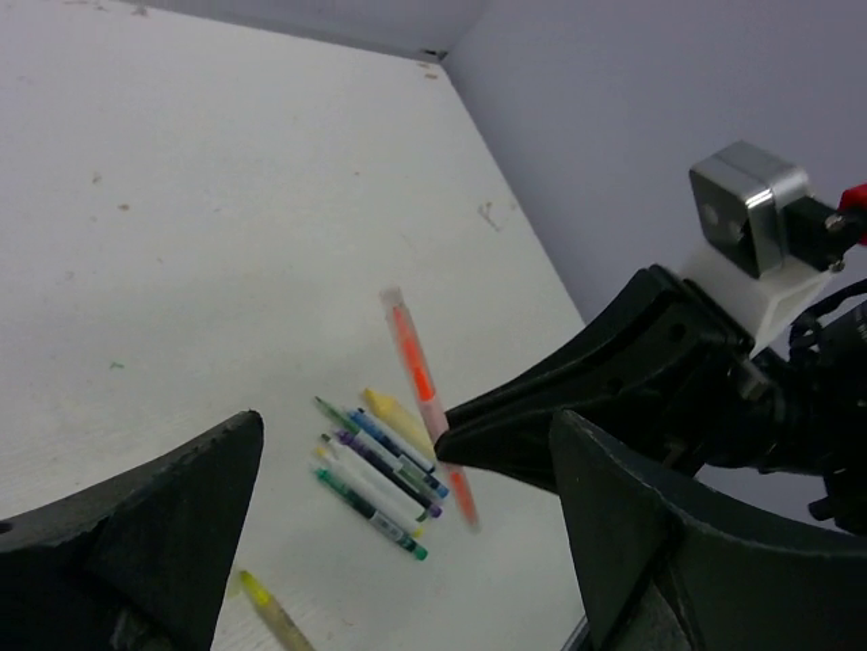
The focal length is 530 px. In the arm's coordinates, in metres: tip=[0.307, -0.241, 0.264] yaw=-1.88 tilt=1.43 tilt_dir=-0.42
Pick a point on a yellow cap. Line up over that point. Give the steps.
Yellow cap: pixel (254, 589)
Where the gripper would land: (173, 544)
Offset right in the image ≈ 0.055 m
Offset up in the image ≈ -0.022 m
Image right, in the arm's axes = (cos(yaw), sin(yaw)) = (cos(-1.88), sin(-1.88)) = (-0.304, -0.953)
Image up, in the arm's axes = (-sin(yaw), cos(yaw)) = (0.953, -0.304)
Move = offset right · image right + offset up · image up = 0.055 · (-0.304, -0.953) + (-0.022) · (0.953, -0.304) = (-0.038, -0.046) m
New position = tip + move = (0.307, -0.241) + (-0.038, -0.046) = (0.269, -0.287) m
Distance to move = √((-0.038)² + (-0.046)²) = 0.060 m
Lined up before the move (within 0.02 m)? 0.060 ≥ 0.02, so no
